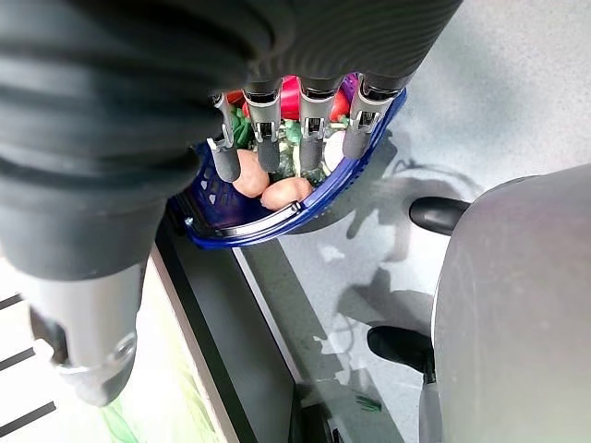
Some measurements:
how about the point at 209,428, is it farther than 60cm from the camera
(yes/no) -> No
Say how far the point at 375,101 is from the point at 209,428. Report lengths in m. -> approx 0.329m
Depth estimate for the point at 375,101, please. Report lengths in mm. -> I'd say 137mm.
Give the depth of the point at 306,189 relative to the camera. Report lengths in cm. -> I'd say 48.0cm.
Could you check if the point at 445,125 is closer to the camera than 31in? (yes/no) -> Yes
